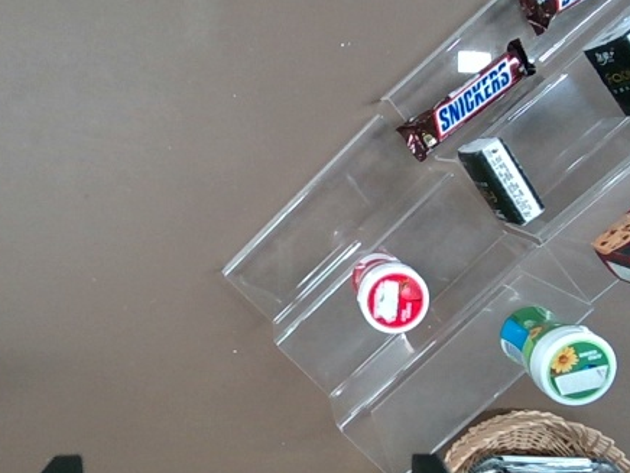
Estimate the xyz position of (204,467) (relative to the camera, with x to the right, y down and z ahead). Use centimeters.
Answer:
(-12.5, 26.2, 63.3)

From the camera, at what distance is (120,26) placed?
0.574 meters

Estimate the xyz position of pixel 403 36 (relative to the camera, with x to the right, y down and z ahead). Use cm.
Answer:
(8.8, -19.8, 58.7)

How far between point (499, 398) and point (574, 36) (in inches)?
14.88

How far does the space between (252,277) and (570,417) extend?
1.247 ft

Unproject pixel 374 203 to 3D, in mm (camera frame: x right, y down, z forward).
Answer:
(62, -34, 604)

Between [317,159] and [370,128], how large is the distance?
0.206 feet

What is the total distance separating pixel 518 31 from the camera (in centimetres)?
58.5

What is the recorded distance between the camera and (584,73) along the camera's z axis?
1.914ft

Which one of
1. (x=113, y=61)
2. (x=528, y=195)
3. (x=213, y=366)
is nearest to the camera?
(x=528, y=195)

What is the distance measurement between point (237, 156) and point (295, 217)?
87 millimetres

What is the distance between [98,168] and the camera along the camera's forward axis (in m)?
0.590

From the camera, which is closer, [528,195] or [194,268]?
[528,195]

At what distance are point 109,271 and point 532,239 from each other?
1.378 feet

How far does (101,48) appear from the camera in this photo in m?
0.576

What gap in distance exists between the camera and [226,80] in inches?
22.97

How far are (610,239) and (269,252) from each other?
0.315 m

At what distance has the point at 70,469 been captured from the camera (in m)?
0.126

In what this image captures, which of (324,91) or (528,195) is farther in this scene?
(324,91)

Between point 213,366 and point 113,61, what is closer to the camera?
point 113,61

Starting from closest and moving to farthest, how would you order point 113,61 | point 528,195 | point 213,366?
point 528,195, point 113,61, point 213,366

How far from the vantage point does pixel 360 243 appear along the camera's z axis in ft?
1.988

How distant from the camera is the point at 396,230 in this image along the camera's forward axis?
59.9cm
